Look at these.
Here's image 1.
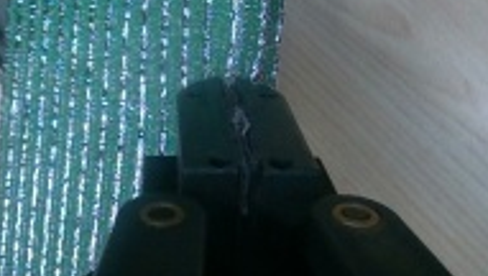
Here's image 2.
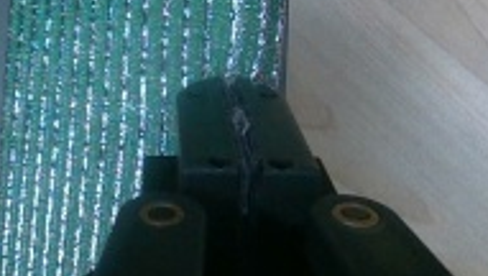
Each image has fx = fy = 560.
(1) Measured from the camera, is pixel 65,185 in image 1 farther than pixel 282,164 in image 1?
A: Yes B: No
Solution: A: Yes
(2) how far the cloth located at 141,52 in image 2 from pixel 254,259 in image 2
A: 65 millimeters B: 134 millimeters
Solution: A: 65 millimeters
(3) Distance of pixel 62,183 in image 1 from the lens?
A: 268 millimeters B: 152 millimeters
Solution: B: 152 millimeters
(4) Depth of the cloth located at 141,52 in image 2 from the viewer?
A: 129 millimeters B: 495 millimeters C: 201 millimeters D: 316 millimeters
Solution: A: 129 millimeters
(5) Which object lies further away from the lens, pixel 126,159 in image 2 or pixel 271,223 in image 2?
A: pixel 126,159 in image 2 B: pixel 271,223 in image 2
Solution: A: pixel 126,159 in image 2
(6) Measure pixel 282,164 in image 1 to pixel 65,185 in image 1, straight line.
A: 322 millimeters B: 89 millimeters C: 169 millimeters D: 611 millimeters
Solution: B: 89 millimeters
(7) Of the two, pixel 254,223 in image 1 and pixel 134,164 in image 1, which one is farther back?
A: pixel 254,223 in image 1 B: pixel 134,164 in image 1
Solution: B: pixel 134,164 in image 1
